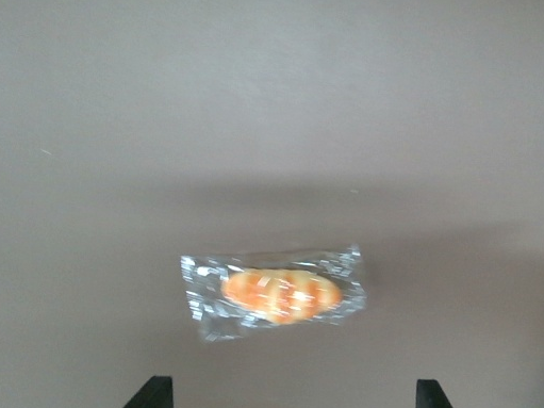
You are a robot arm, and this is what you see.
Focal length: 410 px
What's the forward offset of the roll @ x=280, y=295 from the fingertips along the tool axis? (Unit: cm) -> 28.9 centimetres
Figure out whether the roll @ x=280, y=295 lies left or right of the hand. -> left
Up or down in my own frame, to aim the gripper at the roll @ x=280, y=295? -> down
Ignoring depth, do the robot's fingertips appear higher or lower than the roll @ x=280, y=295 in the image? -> lower
